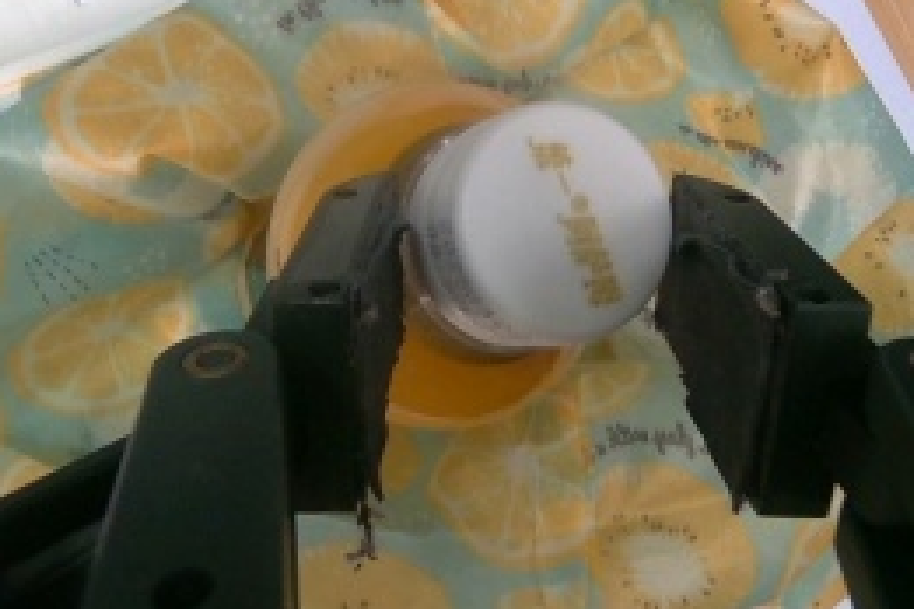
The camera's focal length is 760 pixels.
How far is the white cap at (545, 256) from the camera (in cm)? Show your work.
Actual size ≈ 2.8 cm
Endpoints: (521, 110), (560, 345)
Apparent size = √((560 − 521)² + (345 − 110)²) = 238 px
Depth = focal length × actual size ÷ apparent size = 760 × 2.8 ÷ 238 = 8.9 cm
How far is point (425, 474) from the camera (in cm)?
17.9
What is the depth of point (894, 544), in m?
0.067
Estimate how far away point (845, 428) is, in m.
0.073
